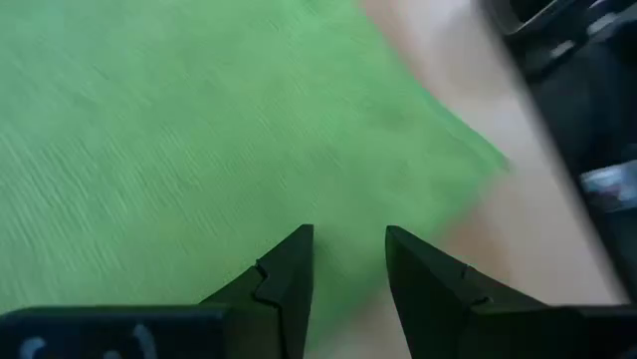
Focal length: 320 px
Input: Robot self-check: advance 0.9 cm in gripper direction; still short of the green towel @ (215, 123)?
a) Yes
b) No
Output: a)
Input: Gripper needs to face the green towel @ (215, 123). What's the shift across and up/down?
a) 4.9 cm to the right / 3.6 cm up
b) 4.9 cm to the left / 3.6 cm up
c) 4.9 cm to the right / 3.6 cm down
d) 4.9 cm to the left / 3.6 cm down
Output: b)
